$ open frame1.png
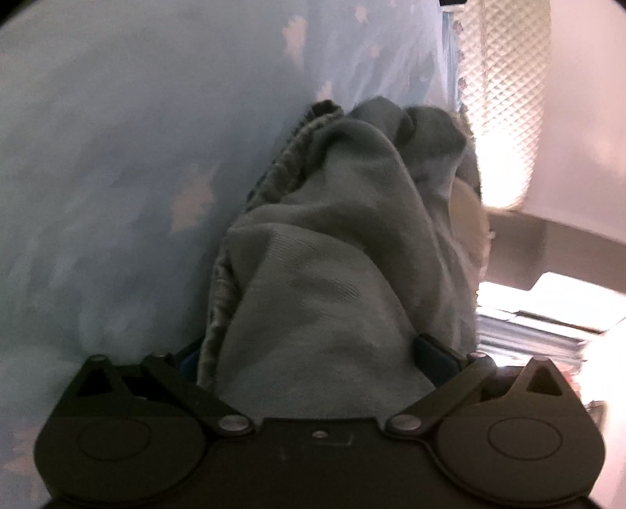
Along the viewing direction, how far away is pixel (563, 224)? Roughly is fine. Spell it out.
One thousand four hundred ninety-five millimetres
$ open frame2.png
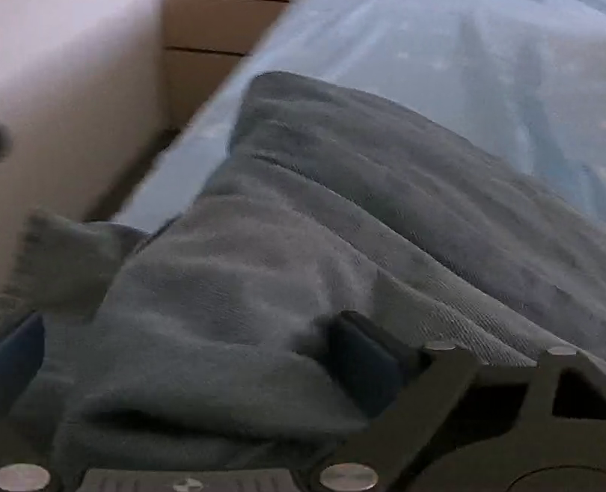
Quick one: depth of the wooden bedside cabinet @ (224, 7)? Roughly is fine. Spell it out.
One thousand one hundred ninety-two millimetres
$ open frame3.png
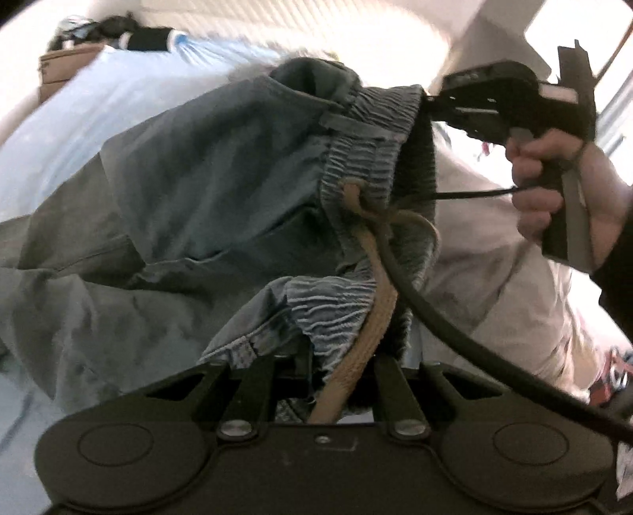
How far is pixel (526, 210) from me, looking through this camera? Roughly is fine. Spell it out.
Two hundred eleven millimetres
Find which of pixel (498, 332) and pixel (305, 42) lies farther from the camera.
Pixel (305, 42)
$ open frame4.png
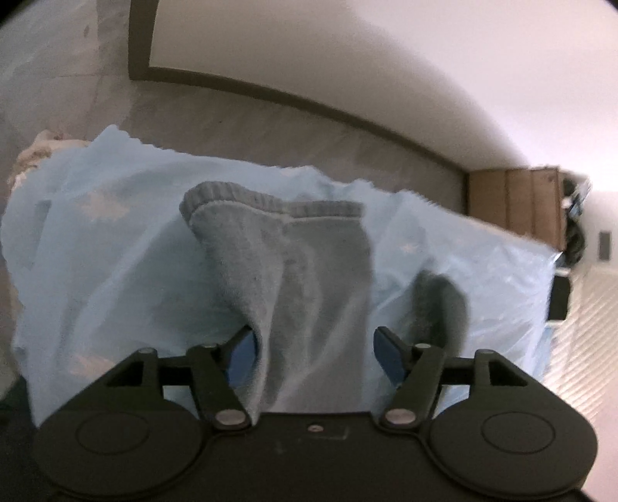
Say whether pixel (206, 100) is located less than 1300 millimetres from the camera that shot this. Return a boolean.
True
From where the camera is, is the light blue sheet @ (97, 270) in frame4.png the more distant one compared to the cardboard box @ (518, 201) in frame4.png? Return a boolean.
False
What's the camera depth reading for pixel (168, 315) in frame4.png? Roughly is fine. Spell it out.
Two hundred sixteen millimetres
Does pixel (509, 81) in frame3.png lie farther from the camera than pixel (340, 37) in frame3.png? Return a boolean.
False
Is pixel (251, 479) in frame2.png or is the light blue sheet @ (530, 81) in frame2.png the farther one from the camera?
The light blue sheet @ (530, 81) in frame2.png
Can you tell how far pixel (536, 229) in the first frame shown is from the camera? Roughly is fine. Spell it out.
One thousand six hundred fifty-eight millimetres
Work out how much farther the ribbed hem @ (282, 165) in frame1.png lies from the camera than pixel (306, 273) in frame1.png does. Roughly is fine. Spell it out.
Thirty-one millimetres
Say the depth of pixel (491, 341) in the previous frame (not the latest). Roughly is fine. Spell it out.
Three hundred fifty-two millimetres
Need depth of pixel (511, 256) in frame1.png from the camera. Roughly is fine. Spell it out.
One thousand eight hundred ten millimetres
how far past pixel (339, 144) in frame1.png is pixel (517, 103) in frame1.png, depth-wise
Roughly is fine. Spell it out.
Eight hundred seventy-six millimetres
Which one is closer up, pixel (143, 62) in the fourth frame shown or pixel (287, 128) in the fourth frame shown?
Pixel (143, 62) in the fourth frame shown
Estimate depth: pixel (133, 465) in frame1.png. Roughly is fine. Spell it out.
Forty-one millimetres
